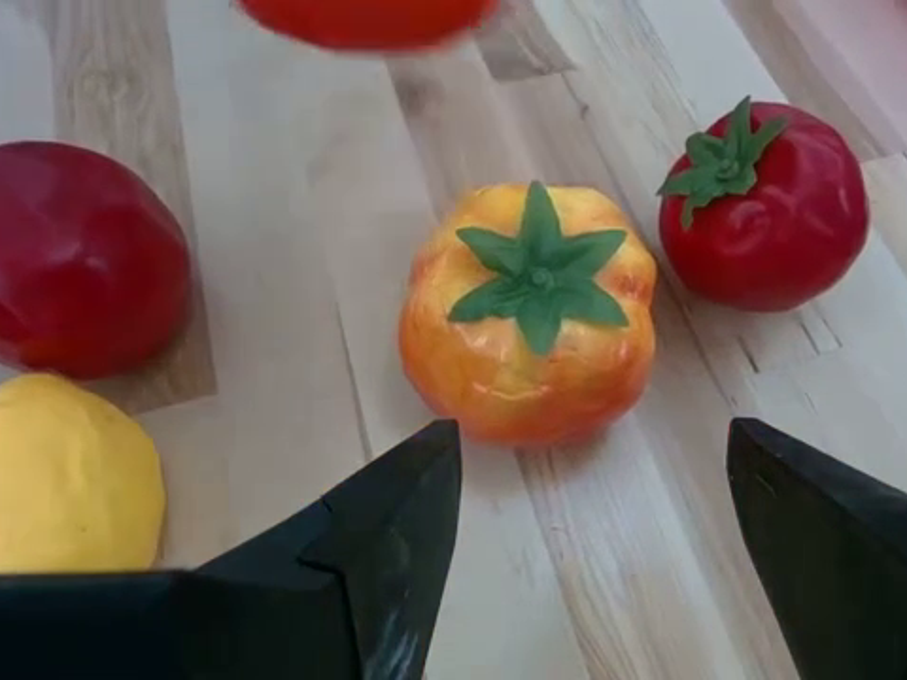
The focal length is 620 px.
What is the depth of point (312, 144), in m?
0.255
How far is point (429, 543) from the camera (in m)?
0.085
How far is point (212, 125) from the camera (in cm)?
25.5
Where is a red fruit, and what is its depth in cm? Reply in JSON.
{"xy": [764, 180], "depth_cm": 18.6}
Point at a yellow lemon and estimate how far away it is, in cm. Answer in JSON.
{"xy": [46, 492], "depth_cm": 14.8}
